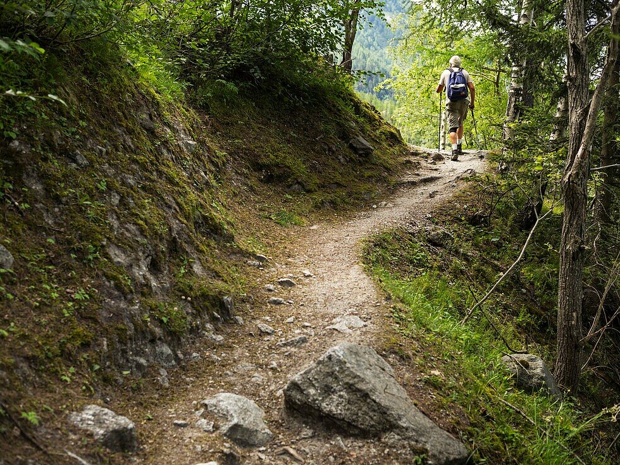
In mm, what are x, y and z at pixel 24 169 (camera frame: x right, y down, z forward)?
(-2578, -572, 3936)

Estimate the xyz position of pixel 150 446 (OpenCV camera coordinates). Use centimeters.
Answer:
(-121, 163, 332)

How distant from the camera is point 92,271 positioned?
4.00 m

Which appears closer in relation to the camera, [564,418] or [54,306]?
[54,306]

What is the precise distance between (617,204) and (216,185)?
24.6 feet

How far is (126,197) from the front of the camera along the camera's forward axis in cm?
493

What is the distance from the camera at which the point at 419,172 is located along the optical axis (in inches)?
512

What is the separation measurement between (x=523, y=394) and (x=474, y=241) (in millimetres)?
4972

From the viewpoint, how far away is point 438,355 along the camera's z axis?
16.9 feet

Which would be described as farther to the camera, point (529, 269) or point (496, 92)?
point (496, 92)

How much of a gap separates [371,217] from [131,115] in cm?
545

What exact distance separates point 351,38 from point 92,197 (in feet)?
44.5

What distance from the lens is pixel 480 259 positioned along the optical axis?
9.50 m

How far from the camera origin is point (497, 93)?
20283 mm

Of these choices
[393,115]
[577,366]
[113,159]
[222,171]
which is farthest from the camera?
[393,115]

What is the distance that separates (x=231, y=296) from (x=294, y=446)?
2.18 meters

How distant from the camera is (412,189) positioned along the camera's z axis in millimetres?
11786

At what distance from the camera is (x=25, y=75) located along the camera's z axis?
13.8ft

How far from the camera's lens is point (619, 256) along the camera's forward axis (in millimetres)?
7021

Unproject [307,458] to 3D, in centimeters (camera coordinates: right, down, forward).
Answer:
(-2, 187, 361)

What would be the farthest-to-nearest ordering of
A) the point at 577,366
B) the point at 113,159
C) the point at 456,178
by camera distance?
1. the point at 456,178
2. the point at 577,366
3. the point at 113,159

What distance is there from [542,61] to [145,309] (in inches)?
363

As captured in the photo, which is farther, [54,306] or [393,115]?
[393,115]
